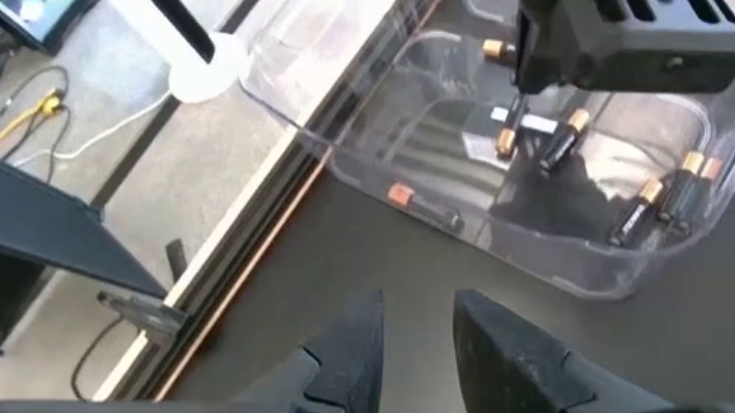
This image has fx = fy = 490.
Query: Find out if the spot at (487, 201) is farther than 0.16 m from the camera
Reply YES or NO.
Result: YES.
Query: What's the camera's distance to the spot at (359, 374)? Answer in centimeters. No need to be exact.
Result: 6 cm.
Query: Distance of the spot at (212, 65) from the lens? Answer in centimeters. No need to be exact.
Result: 177 cm.
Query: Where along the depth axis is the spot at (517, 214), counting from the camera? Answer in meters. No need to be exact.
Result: 0.31 m.
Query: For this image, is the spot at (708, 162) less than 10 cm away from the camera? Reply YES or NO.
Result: NO.
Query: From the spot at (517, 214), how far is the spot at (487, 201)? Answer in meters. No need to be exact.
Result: 0.02 m.
